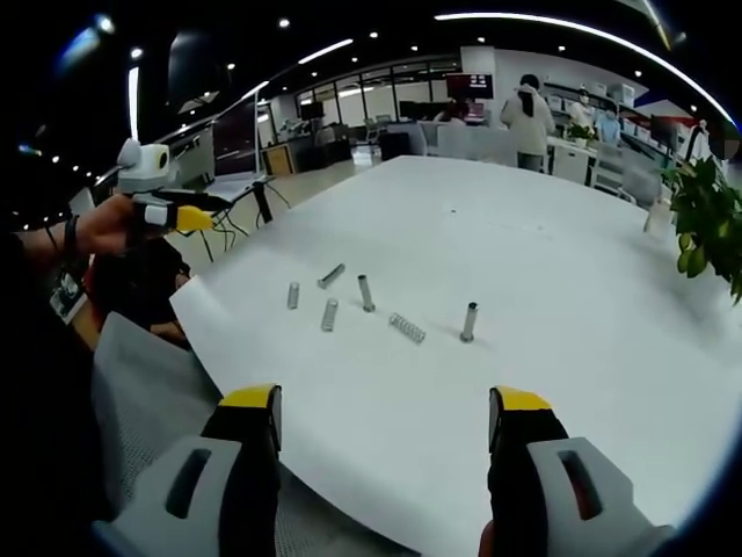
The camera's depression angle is 38 degrees.
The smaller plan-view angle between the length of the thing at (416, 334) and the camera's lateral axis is 47 degrees.
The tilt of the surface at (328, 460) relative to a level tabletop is 0 degrees.
